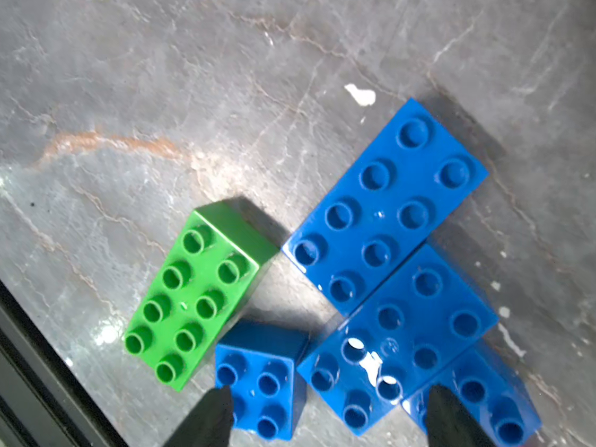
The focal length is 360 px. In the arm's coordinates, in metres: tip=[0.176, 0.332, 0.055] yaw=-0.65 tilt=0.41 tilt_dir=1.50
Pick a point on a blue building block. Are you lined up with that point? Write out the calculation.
Blue building block: at (386, 225)
Where the gripper would land: (351, 353)
Error right in the picture ≈ 0.011 m
Error up in the picture ≈ 0.041 m
Picture right, in the arm's axes = (cos(yaw), sin(yaw)) = (cos(-0.65), sin(-0.65)) = (0.796, -0.605)
Picture up, in the arm's axes = (-sin(yaw), cos(yaw)) = (0.605, 0.796)
Move = error right · picture right + error up · picture up = 0.011 · (0.796, -0.605) + 0.041 · (0.605, 0.796) = (0.034, 0.026) m
Goal = tip + move = (0.176, 0.332) + (0.034, 0.026) = (0.210, 0.358) m
Length of the move = √(0.034² + 0.026²) = 0.043 m
Lined up (within 0.02 m)? 0.043 ≥ 0.02, so no
